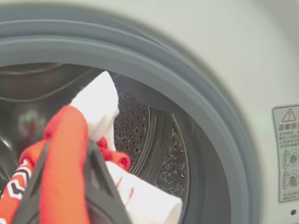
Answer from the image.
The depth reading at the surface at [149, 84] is 185 millimeters.
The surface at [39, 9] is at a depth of 146 millimeters.
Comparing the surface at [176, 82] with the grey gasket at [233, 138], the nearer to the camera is the surface at [176, 82].
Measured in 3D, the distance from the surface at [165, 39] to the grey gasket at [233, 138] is 81 millimeters.
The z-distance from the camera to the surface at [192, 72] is 192 millimeters.
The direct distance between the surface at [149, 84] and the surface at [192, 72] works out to 25 millimeters.
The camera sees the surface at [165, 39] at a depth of 179 millimeters.
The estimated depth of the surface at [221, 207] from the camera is 231 millimeters.
